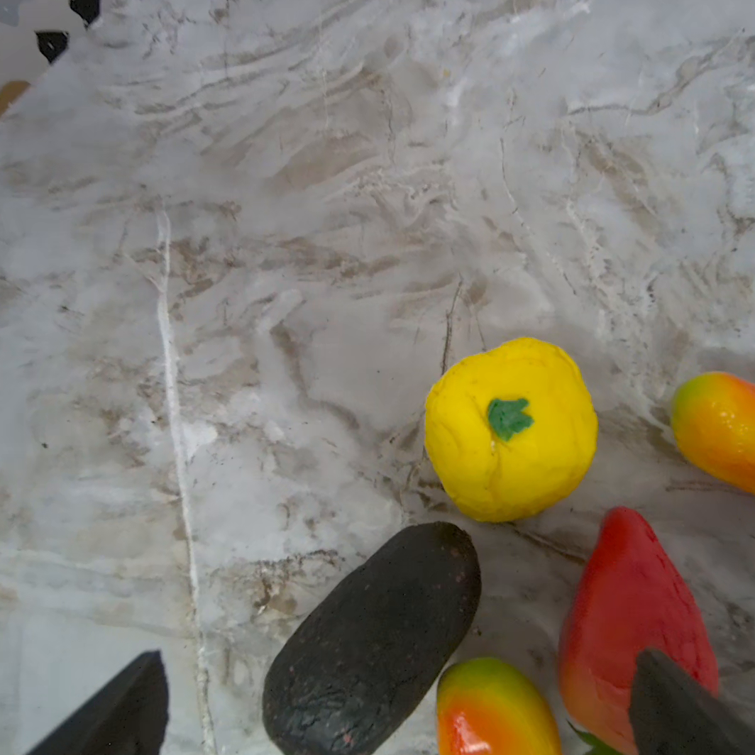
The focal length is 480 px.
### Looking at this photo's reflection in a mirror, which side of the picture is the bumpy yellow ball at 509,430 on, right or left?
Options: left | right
left

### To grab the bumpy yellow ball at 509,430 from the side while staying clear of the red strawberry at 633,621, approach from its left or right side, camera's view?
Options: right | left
left

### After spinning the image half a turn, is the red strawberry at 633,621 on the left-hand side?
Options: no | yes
yes

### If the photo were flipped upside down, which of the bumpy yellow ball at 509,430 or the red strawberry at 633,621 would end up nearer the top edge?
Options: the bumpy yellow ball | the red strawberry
the red strawberry

